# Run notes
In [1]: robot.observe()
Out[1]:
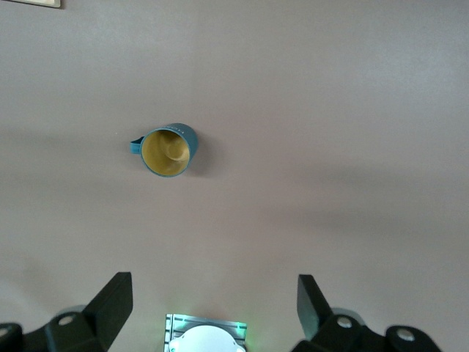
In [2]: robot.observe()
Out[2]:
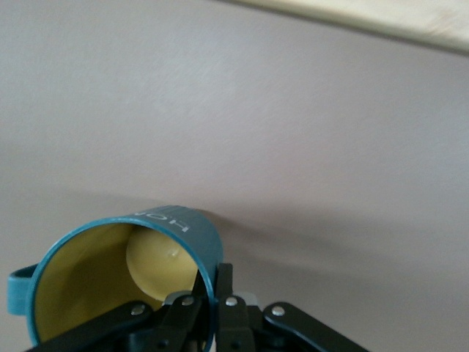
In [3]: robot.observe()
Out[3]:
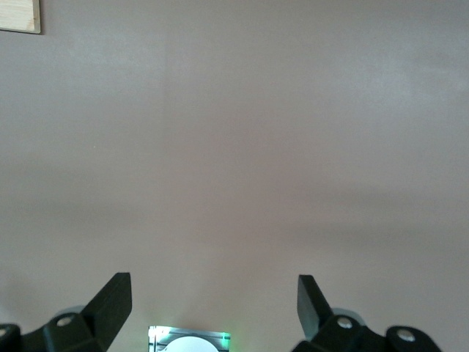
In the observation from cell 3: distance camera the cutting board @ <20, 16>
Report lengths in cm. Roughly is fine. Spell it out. Fifty-one centimetres
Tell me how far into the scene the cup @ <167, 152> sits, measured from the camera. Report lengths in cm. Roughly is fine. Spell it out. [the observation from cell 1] Fifty-six centimetres
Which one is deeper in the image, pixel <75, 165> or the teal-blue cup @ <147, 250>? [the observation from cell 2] Pixel <75, 165>
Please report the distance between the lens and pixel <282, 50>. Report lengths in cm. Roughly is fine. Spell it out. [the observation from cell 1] Fifty centimetres
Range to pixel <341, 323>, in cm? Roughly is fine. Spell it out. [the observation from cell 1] Ten centimetres
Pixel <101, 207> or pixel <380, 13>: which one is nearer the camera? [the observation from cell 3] Pixel <380, 13>
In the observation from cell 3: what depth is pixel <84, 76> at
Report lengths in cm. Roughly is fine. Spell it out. Fifty-five centimetres
